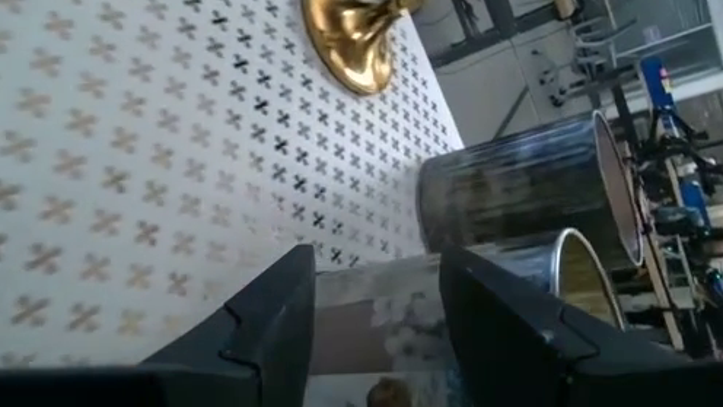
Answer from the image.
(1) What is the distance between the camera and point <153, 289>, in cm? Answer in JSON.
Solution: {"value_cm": 11.9}
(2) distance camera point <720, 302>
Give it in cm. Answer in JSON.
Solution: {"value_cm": 317.4}
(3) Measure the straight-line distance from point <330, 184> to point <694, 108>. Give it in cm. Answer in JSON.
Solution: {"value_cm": 416.7}
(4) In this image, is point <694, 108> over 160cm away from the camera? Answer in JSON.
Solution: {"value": true}
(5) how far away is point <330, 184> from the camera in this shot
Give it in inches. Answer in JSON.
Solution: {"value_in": 7.4}
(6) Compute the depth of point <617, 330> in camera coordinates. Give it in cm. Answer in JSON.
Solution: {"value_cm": 6.8}
